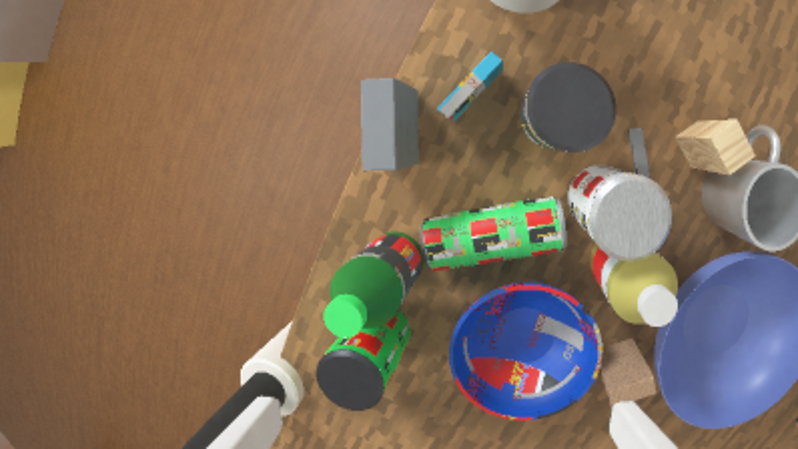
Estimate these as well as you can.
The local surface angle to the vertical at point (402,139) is 2 degrees.
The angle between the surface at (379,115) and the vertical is 90 degrees.
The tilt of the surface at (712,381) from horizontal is 38 degrees.
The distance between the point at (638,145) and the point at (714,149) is 88 mm.
